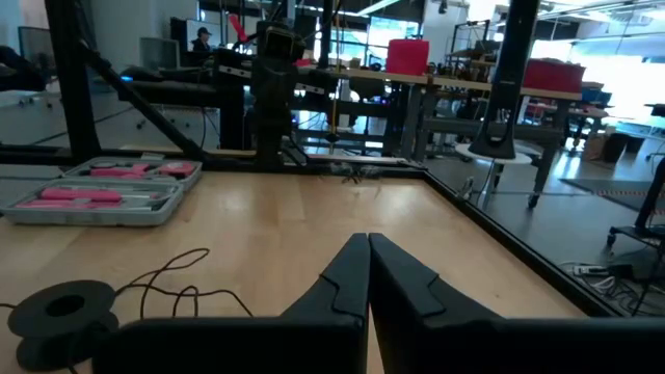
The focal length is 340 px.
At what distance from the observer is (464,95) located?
98.71 inches

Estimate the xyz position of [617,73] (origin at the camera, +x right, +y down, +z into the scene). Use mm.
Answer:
(3740, -1538, 4469)

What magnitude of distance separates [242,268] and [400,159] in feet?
1.881

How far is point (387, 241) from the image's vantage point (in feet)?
0.319

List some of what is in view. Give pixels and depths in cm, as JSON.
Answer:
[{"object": "puck", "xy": [65, 308], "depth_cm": 28.0}]

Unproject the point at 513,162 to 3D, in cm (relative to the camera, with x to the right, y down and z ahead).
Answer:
(92.7, -13.5, 177.3)

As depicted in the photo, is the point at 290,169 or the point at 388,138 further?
the point at 388,138

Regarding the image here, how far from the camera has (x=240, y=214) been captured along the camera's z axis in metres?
0.538

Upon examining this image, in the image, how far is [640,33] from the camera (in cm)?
430.8

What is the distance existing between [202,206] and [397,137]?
8.011 ft

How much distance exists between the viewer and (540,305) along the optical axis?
1.297ft

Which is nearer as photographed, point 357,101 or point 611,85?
point 357,101

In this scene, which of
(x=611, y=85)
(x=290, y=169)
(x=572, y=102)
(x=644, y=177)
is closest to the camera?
(x=290, y=169)

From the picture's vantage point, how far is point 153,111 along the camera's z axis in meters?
0.659

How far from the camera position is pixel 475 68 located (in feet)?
7.783

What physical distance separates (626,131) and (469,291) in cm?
563.5

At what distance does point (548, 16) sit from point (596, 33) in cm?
69.4

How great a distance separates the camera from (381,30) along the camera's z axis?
459.4 cm
